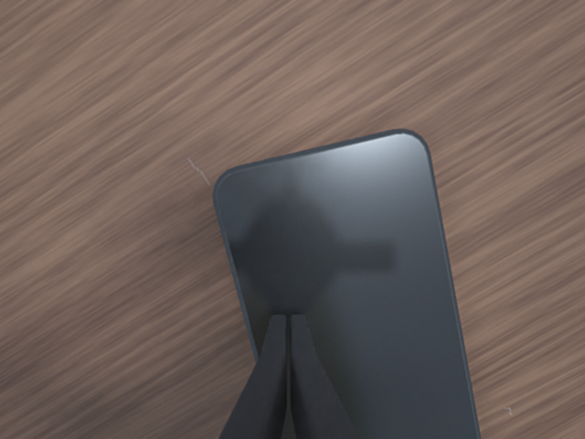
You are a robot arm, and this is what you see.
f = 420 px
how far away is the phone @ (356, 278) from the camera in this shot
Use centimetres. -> Roughly 15.1 centimetres.
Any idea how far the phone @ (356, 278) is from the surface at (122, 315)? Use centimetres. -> Around 9.0 centimetres.
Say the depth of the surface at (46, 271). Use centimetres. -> I'd estimate 15.8 centimetres.
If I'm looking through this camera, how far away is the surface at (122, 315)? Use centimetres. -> I'd say 16.1 centimetres.
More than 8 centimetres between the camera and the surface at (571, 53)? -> yes
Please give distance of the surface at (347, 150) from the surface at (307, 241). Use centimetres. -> My estimate is 3.4 centimetres.
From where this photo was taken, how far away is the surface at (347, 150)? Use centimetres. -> I'd estimate 14.3 centimetres.
